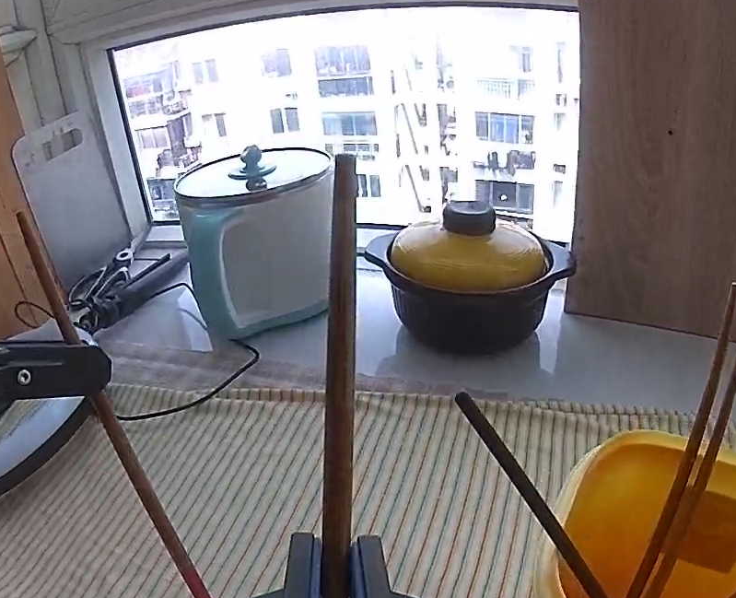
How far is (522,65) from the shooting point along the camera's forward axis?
57.5cm

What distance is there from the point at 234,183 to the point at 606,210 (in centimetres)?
36.5

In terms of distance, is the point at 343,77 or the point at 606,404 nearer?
the point at 606,404

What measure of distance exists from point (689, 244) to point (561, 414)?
234 millimetres

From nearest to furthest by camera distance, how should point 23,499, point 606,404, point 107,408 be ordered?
point 107,408 < point 23,499 < point 606,404

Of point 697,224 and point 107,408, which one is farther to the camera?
point 697,224

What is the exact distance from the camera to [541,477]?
0.382 meters

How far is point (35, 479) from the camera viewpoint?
1.309ft

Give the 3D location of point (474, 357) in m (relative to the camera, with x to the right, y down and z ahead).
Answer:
(0.100, 0.053, 0.521)

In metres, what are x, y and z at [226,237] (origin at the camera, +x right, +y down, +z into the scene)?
(-0.127, -0.058, 0.504)

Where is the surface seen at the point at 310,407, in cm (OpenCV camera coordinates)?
(-4.8, 9.1, 46.6)

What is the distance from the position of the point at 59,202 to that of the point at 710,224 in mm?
766

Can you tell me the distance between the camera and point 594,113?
0.485 meters

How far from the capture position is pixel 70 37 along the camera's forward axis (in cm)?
62.9

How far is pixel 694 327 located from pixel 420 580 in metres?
0.412

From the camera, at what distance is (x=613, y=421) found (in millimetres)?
423

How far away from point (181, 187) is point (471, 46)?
348 millimetres

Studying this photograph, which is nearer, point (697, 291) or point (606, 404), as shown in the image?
point (606, 404)

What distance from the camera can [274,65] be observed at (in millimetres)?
662

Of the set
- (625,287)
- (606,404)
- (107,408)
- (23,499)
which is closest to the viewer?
(107,408)

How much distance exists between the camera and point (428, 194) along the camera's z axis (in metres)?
0.691

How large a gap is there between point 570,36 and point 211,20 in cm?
40.7

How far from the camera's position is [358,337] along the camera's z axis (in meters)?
0.562
